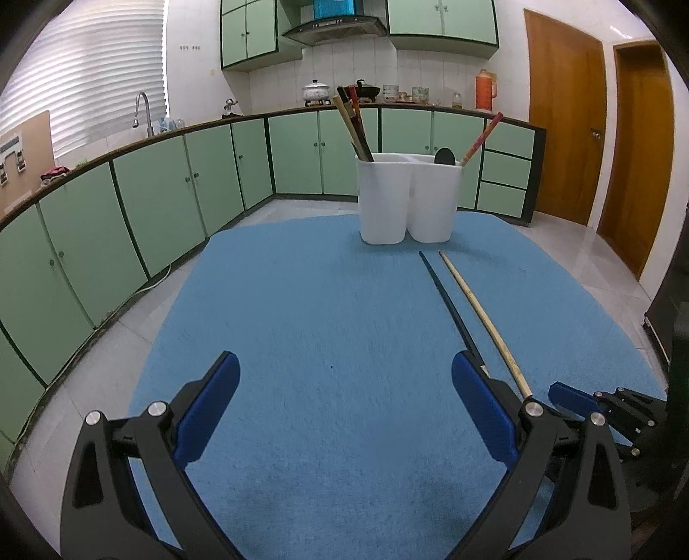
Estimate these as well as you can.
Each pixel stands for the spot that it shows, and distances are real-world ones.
range the spot at pixel (308, 172) to the spot at pixel (206, 126)	0.92m
Distance (the spot at pixel (174, 182), the spot at pixel (309, 493))	1.55m
the spot at pixel (308, 172) vs the spot at pixel (174, 182) farther	the spot at pixel (308, 172)
the spot at pixel (309, 493) range from camera	0.13m
range the spot at pixel (569, 239) to the spot at pixel (277, 219)	2.30m
the spot at pixel (569, 239) depth value	1.53m
the spot at pixel (366, 57) z-depth	1.70m
lens-to-spot at pixel (206, 126) distance	1.27m
